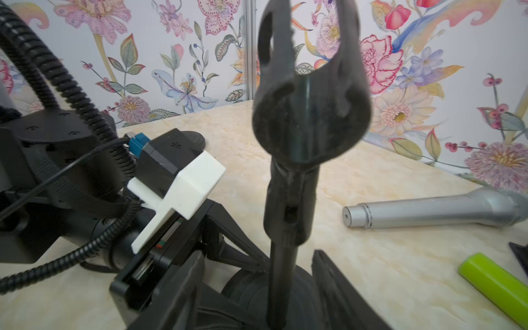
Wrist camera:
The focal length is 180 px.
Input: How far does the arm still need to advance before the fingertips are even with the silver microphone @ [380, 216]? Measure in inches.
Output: 4.9 inches
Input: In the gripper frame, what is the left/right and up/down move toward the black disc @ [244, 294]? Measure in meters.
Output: 0.012 meters left / 0.084 meters down
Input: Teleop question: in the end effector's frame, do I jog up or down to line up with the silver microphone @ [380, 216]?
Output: Down
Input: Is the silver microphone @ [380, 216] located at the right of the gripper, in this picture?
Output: Yes
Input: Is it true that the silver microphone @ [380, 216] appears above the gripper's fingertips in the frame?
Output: Yes
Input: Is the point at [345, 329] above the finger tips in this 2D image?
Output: No
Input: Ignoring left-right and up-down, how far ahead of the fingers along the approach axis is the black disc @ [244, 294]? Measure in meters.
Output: 0.032 meters
